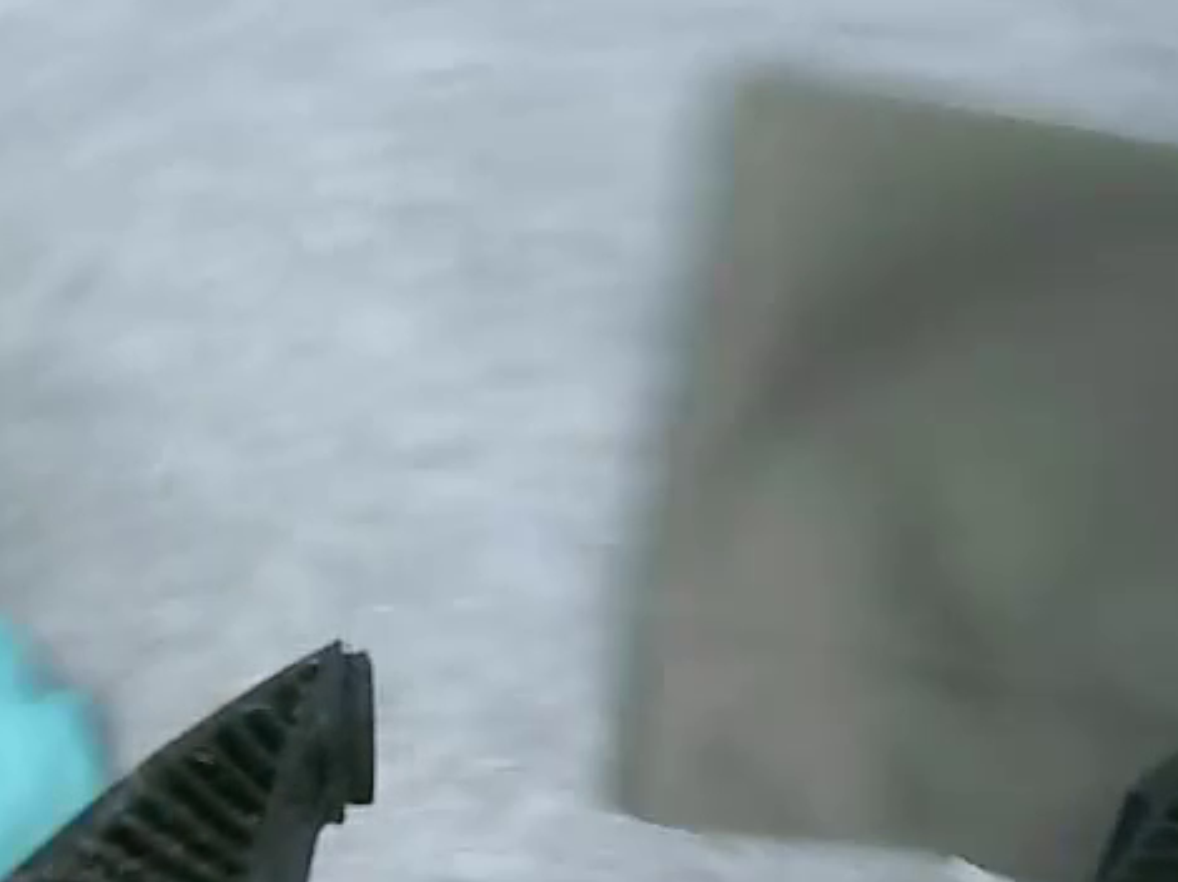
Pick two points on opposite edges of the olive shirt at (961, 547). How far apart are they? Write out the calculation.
Real size ≈ 15.8 cm
Edge pixels: (911, 847), (1034, 120)
Size in the image = √((1034 - 911)² + (847 - 120)²) = 737 px
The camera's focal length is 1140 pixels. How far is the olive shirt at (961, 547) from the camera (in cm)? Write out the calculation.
Distance = focal length · real size / size in the image = 1140 · 15.8 / 737 = 24.4 cm
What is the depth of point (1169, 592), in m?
0.247
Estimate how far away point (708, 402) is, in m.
0.242
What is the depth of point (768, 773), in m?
0.258
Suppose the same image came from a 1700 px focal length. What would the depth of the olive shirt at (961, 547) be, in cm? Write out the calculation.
Distance = focal length · real size / size in the image = 1700 · 15.8 / 737 = 36.4 cm
